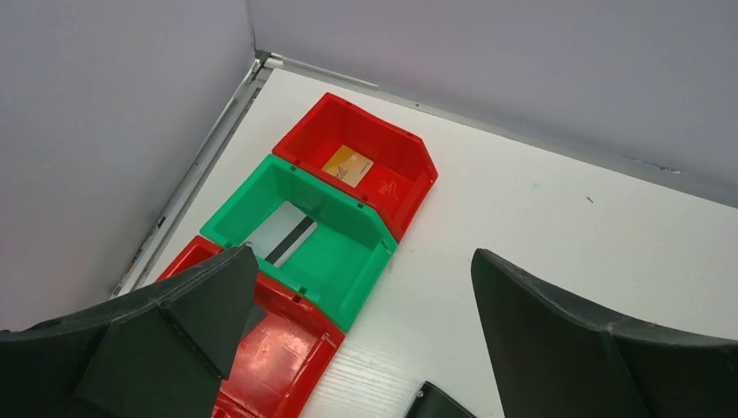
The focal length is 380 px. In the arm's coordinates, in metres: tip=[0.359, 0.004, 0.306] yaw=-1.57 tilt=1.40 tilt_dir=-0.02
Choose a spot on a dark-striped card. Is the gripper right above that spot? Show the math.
Dark-striped card: at (283, 237)
Spot straight below the gripper: (337, 362)
Offset right in the image ≈ -0.075 m
Offset up in the image ≈ 0.143 m
Image right, in the arm's axes = (cos(yaw), sin(yaw)) = (cos(-1.57), sin(-1.57)) = (0.001, -1.000)
Image up, in the arm's axes = (-sin(yaw), cos(yaw)) = (1.000, 0.001)
Move = offset right * image right + offset up * image up = -0.075 * (0.001, -1.000) + 0.143 * (1.000, 0.001) = (0.143, 0.075) m
New position = tip + move = (0.359, 0.004) + (0.143, 0.075) = (0.502, 0.079) m
Distance to move = sqrt(0.143^2 + 0.075^2) = 0.161 m
Lined up (within 0.02 m)? 0.161 >= 0.02, so no
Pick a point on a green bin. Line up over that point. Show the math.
Green bin: at (356, 279)
Spot straight below the gripper: (337, 362)
Offset right in the image ≈ 0.015 m
Offset up in the image ≈ 0.081 m
Image right, in the arm's axes = (cos(yaw), sin(yaw)) = (cos(-1.57), sin(-1.57)) = (0.001, -1.000)
Image up, in the arm's axes = (-sin(yaw), cos(yaw)) = (1.000, 0.001)
Move = offset right * image right + offset up * image up = 0.015 * (0.001, -1.000) + 0.081 * (1.000, 0.001) = (0.081, -0.015) m
New position = tip + move = (0.359, 0.004) + (0.081, -0.015) = (0.440, -0.011) m
Distance to move = sqrt(0.081^2 + (-0.015)^2) = 0.082 m
Lined up already (within 0.02 m)? 0.082 >= 0.02, so no
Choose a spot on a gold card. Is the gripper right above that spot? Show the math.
Gold card: at (348, 165)
Spot straight below the gripper: (337, 362)
Offset right in the image ≈ 0.001 m
Offset up in the image ≈ 0.260 m
Image right, in the arm's axes = (cos(yaw), sin(yaw)) = (cos(-1.57), sin(-1.57)) = (0.001, -1.000)
Image up, in the arm's axes = (-sin(yaw), cos(yaw)) = (1.000, 0.001)
Move = offset right * image right + offset up * image up = 0.001 * (0.001, -1.000) + 0.260 * (1.000, 0.001) = (0.260, -0.001) m
New position = tip + move = (0.359, 0.004) + (0.260, -0.001) = (0.619, 0.003) m
Distance to move = sqrt(0.260^2 + (-0.001)^2) = 0.260 m
Lined up (within 0.02 m)? 0.260 >= 0.02, so no
